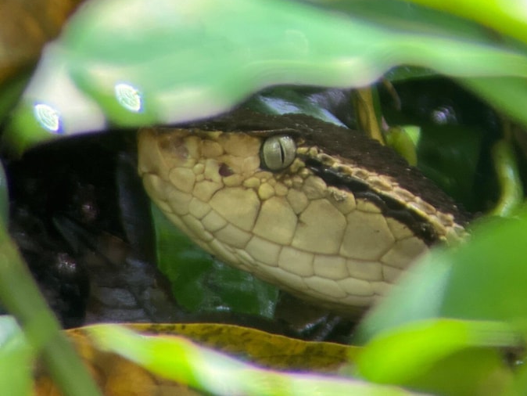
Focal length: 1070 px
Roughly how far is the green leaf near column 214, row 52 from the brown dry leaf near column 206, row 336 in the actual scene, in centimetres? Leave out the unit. 6.7
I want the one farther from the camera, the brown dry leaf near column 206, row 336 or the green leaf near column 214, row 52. brown dry leaf
